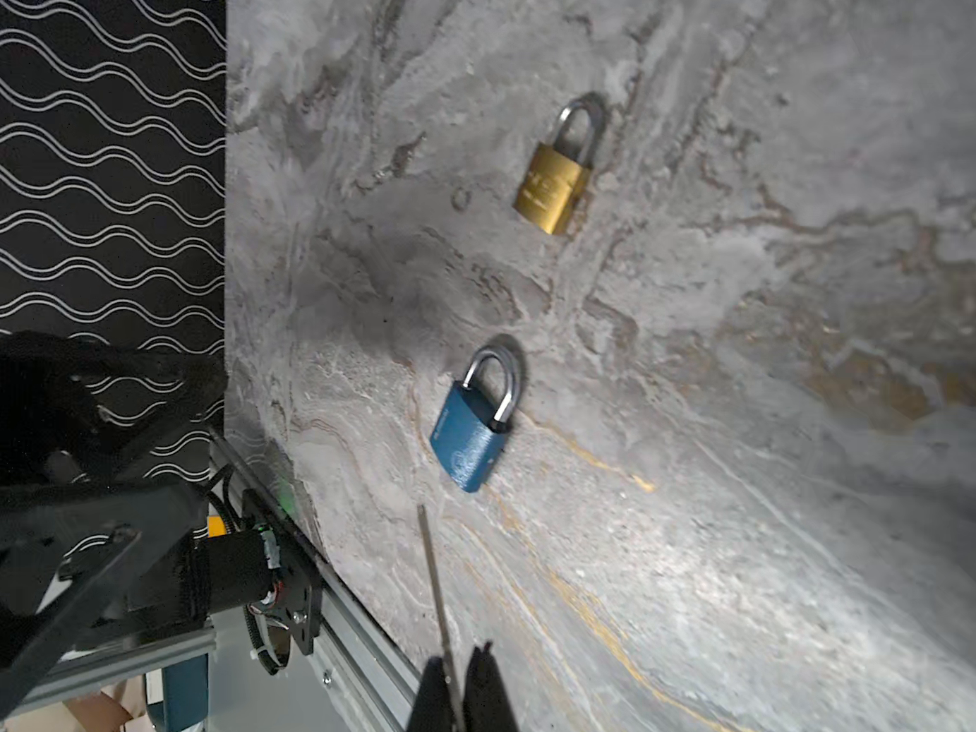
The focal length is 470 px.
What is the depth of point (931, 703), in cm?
10.8
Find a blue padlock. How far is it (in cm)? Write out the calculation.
Position in the image: (472, 428)
Opposite edges: (451, 477), (506, 349)
Size in the image = sqrt((506 - 451)^2 + (477 - 349)^2) = 139 px
Real size: about 6.2 cm
Distance from the camera = focal length * real size / size in the image = 470 * 6.2 / 139 = 21.0 cm
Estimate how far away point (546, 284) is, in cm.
19.2
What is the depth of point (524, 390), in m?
0.20
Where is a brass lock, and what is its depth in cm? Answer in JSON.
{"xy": [557, 174], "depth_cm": 17.3}
